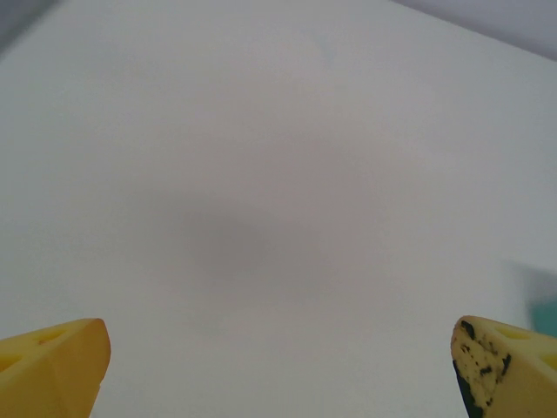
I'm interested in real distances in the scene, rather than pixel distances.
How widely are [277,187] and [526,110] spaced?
30.5 centimetres

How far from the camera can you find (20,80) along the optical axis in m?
0.28

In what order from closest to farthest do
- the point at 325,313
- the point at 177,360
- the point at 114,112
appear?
the point at 177,360, the point at 325,313, the point at 114,112

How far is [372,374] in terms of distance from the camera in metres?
0.22

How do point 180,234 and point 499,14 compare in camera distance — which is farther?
point 499,14

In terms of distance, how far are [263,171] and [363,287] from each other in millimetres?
120

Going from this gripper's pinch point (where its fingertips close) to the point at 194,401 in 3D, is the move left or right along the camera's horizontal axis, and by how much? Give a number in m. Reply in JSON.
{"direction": "left", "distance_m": 0.050}

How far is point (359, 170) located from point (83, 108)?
0.24m

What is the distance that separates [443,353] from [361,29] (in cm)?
34.0

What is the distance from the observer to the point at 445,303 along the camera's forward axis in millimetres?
255

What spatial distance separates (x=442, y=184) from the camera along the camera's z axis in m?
0.30

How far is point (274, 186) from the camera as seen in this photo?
0.28 meters

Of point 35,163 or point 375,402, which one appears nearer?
point 375,402

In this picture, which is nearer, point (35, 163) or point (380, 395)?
point (380, 395)

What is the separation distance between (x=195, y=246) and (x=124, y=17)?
249 mm

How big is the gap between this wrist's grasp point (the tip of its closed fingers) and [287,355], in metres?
0.14

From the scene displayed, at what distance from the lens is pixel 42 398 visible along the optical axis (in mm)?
70

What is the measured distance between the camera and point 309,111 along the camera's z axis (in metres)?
0.32

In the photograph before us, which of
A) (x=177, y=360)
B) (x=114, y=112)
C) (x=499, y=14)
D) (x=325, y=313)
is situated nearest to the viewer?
(x=177, y=360)

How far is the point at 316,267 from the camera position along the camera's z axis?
0.822ft

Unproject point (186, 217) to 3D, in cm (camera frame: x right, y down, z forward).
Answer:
(-6.5, 0.6, 25.1)

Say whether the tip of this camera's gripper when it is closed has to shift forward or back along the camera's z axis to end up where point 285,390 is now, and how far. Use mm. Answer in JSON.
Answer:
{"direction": "forward", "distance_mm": 118}

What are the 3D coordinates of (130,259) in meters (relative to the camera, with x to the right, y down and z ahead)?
(-0.099, 0.034, 0.231)

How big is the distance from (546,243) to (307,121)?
0.23 m

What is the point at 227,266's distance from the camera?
0.787 feet

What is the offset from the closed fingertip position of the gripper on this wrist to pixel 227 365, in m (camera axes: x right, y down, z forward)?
(-0.032, 0.063, 0.119)

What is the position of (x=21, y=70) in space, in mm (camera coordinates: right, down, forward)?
(-214, -117, 284)
